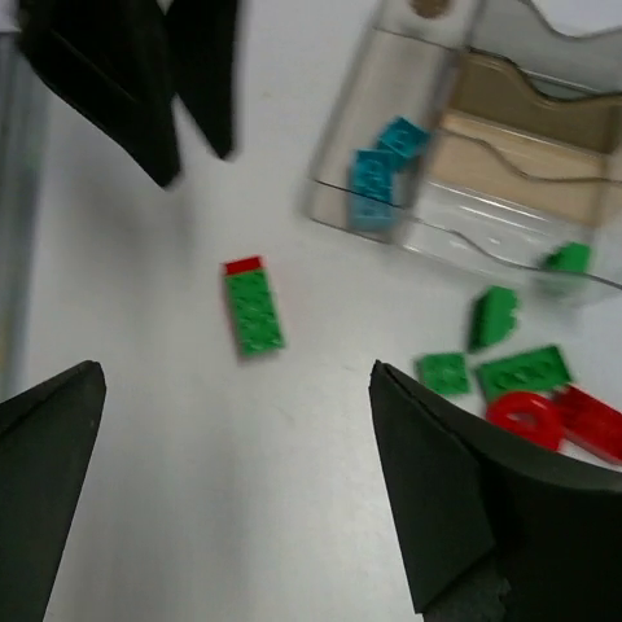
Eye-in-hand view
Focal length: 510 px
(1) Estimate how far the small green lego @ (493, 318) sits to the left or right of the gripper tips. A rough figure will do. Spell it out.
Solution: right one hundred seventy-seven millimetres
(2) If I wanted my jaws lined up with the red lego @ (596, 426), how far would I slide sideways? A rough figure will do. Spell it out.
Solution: right two hundred forty-four millimetres
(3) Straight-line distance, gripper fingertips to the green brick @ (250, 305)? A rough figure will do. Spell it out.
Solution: two hundred thirty-four millimetres
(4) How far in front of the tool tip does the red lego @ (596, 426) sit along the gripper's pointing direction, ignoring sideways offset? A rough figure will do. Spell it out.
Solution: eighty-four millimetres
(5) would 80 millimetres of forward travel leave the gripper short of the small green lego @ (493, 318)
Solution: yes
